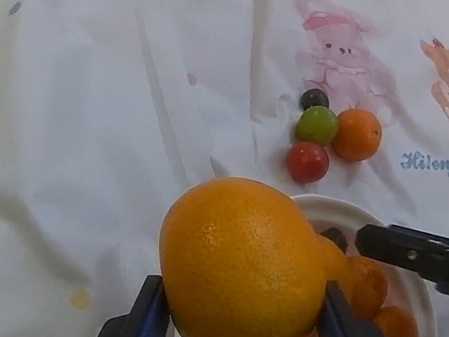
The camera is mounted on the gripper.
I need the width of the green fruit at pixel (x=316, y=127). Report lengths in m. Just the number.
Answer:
0.030
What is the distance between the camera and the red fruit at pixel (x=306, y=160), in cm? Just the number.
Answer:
25.4
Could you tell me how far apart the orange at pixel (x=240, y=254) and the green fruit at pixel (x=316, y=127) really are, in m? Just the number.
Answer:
0.191
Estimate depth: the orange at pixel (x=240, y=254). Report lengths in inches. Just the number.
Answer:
3.8
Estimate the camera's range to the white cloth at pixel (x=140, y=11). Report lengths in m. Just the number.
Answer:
0.242
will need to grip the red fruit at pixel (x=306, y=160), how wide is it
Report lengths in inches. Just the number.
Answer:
1.2
